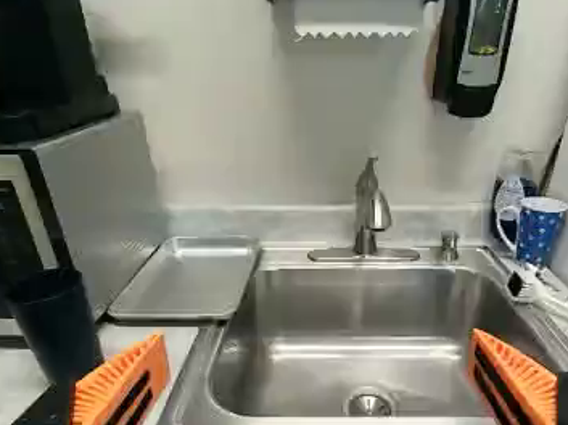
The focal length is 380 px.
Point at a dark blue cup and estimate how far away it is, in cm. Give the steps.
Position in the image: (543, 214)
Edges: (515, 256), (539, 196)
Span in pixels = sqrt((539 - 515)**2 + (256 - 196)**2) = 65 px
Real span ~ 12.7 cm
Depth = focal length * real span / span in pixels = 380 * 12.7 / 65 = 74.2 cm
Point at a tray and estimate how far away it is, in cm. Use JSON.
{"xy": [192, 279], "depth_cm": 76.3}
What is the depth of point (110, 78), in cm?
77.2
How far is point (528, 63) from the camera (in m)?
0.74
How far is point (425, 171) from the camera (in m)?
0.86
